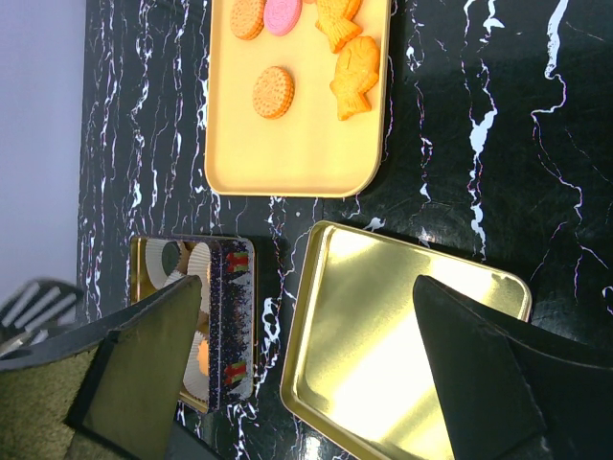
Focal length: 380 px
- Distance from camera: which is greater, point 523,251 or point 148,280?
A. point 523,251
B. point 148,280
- B
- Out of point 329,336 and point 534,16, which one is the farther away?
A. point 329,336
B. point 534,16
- A
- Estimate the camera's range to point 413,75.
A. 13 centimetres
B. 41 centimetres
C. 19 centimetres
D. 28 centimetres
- D
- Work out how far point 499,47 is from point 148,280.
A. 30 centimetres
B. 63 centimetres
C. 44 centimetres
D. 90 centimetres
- C
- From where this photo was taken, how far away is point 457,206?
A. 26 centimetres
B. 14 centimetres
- A
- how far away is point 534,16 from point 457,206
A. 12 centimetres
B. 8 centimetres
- A
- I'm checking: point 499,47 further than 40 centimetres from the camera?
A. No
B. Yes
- A
